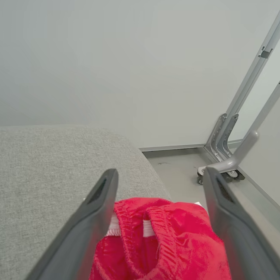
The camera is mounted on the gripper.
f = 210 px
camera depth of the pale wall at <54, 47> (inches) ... 19.1
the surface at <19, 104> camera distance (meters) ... 0.542
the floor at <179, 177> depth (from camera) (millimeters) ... 837
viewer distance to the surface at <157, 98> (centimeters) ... 68.6
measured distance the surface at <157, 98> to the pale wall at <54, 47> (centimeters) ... 32.5
